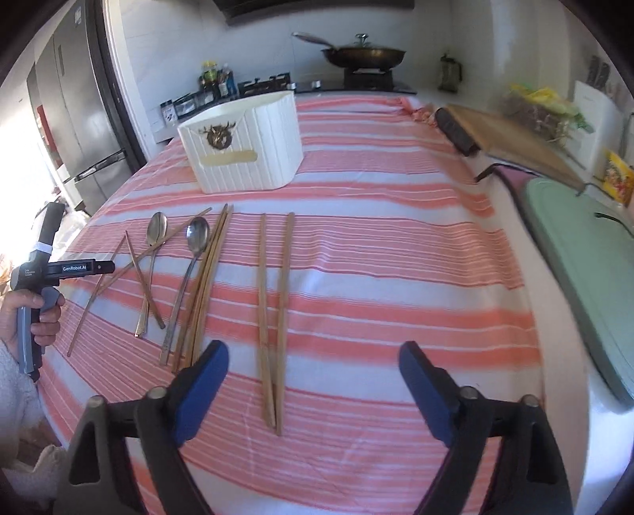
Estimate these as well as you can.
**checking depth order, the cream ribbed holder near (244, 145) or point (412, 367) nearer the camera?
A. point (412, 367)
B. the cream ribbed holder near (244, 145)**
A

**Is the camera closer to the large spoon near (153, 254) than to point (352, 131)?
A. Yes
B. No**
A

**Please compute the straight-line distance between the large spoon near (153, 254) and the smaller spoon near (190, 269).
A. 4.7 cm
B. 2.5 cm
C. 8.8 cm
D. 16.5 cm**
C

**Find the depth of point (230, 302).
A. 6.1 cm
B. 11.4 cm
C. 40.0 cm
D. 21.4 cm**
D

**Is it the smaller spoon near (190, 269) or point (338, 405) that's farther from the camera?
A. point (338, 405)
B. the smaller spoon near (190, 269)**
B

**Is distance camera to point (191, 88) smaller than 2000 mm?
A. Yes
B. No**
A

